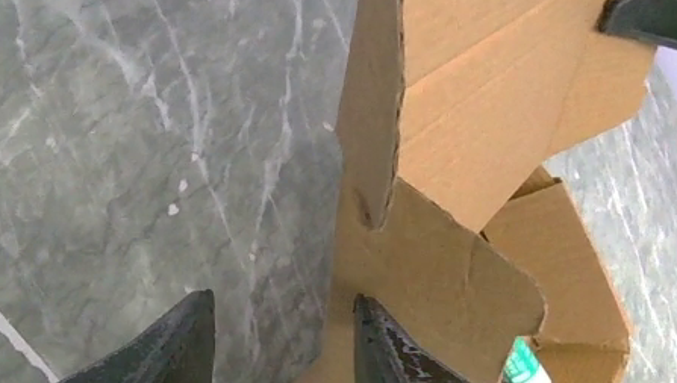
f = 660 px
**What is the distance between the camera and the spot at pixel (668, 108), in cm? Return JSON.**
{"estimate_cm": 61.9}

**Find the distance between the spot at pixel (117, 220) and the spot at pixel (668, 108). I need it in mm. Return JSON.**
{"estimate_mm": 560}

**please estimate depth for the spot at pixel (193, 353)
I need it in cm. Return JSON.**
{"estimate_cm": 11.3}

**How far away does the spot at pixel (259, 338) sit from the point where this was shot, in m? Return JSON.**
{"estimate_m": 0.237}

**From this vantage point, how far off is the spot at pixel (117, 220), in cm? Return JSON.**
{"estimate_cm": 21.5}

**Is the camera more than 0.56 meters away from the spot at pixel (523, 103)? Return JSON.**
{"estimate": false}

